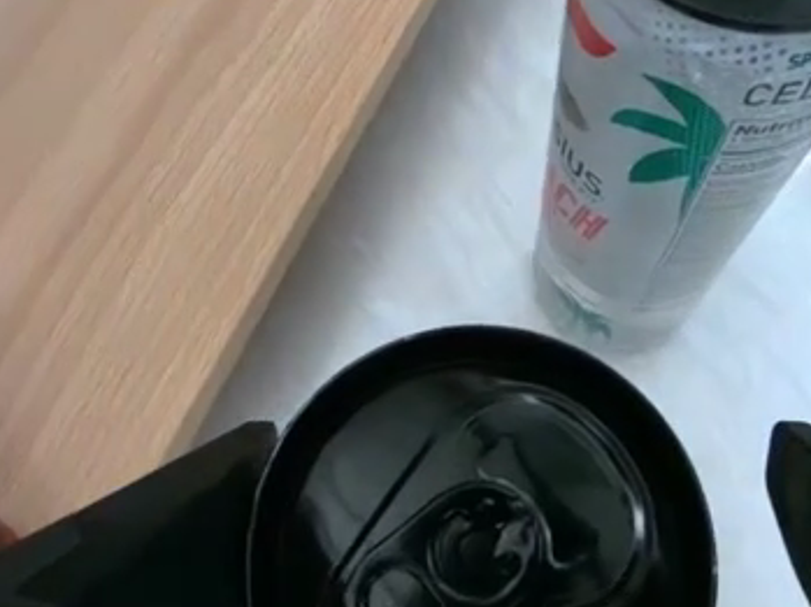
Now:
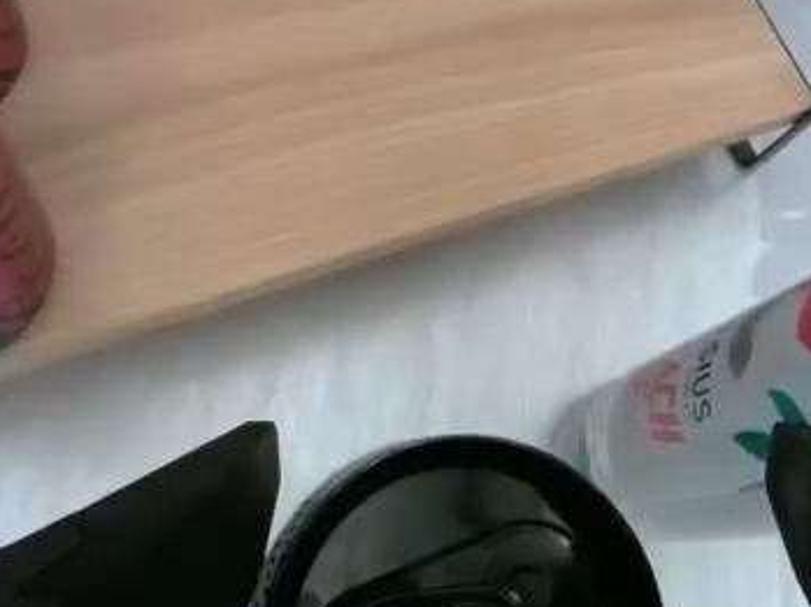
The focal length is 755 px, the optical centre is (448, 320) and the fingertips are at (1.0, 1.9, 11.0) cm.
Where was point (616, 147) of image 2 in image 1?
[374, 33]
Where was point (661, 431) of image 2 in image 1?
[587, 228]
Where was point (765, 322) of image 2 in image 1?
[565, 64]
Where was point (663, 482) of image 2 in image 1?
[630, 267]
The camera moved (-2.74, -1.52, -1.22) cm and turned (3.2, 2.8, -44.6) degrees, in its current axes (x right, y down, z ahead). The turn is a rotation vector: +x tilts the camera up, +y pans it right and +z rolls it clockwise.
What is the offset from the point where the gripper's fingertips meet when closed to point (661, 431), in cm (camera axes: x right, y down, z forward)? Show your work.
Match in image 1: (587, 228)
Lens distortion: small
With the camera's turn undone = (587, 228) rotated by (-3.2, -2.8, 44.6) degrees = (561, 376)
Disparity in x = 561 − 661 = -100 px
Pixels from centre = 561 − 448 = 113 px
Depth = (focal length × move right − pixels from centre × move ahead) / disparity = (755 × (-2.74) − 113 × (-1.22)) / (-100) = (-2068.7 − (-137.86)) / (-100) = -1930.84 / (-100) = 19.3 cm
Right of the camera = (x − centre x) × depth / focal length = (661 − 448) × 19.3 / 755 = 5.4 cm
Down from the camera = (y − centre y) × depth / focal length = (431 − 320) × 19.3 / 755 = 2.8 cm
From the fingertips = (right, down, depth) − fingertips = (5.4, 2.8, 19.3) − (1.0, 1.9, 11.0) = (4.4, 0.9, 8.3) cm
Between the fingers? no
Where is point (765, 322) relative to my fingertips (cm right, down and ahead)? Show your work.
Match in image 1: (565, 64)
Lens distortion: small
With the camera's turn undone = (565, 64) rotated by (-3.2, -2.8, 44.6) degrees = (657, 246)
Disparity in x = 657 − 765 = -108 px
Pixels from centre = 657 − 448 = 209 px
Depth = (focal length × move right − pixels from centre × move ahead) / disparity = (755 × (-2.74) − 209 × (-1.22)) / (-108) = (-2068.7 − (-254.98)) / (-108) = -1813.72 / (-108) = 16.8 cm
Right of the camera = (x − centre x) × depth / focal length = (765 − 448) × 16.8 / 755 = 7.1 cm
Down from the camera = (y − centre y) × depth / focal length = (322 − 320) × 16.8 / 755 = 0.0 cm
From the fingertips = (right, down, depth) − fingertips = (7.1, 0.0, 16.8) − (1.0, 1.9, 11.0) = (6.1, -1.9, 5.8) cm
Between the fingers? no
